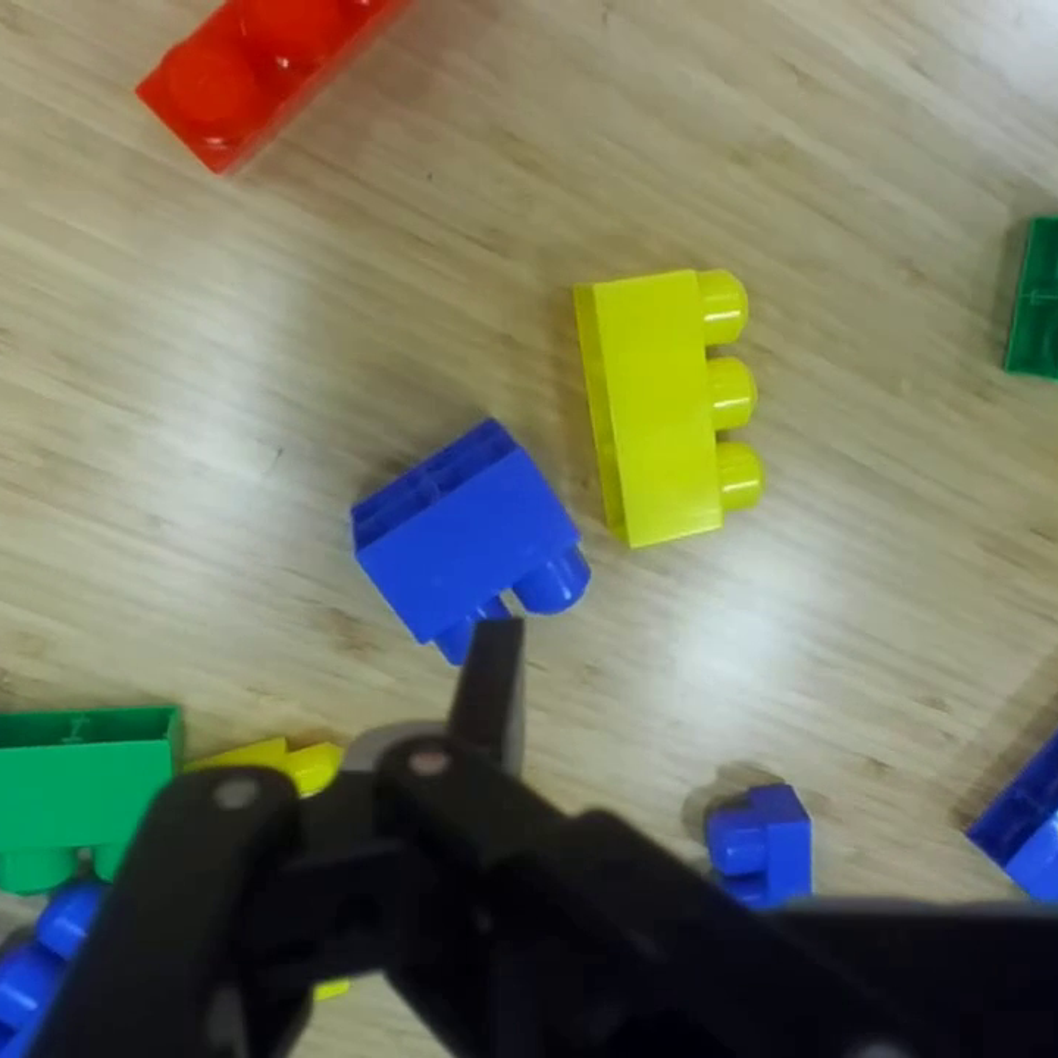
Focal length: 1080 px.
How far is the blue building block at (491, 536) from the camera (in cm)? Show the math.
Physical span ≈ 6.2 cm
Endpoints: (389, 603), (554, 496)
Apparent span = √((554 - 389)² + (603 - 496)²) = 197 px
Distance from the camera = focal length · physical span / apparent span = 1080 · 6.2 / 197 = 34.0 cm
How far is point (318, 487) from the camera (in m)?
0.385
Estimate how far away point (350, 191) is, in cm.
36.4
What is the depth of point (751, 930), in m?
0.085
